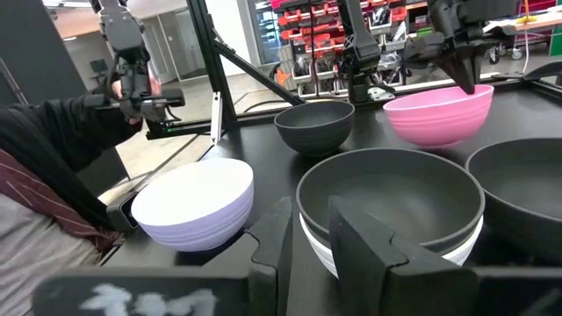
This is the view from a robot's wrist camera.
Hit the matt black bowl at <515, 166> sideways toward the nearest side edge of the frame. Which way is that, right or left?
right
To remove the part of the white bowl at <461, 255> from the shot by discarding one half, left or right, which half goes?
right
Does the white bowl at <461, 255> appear somewhere other than right of the photo's centre?
no
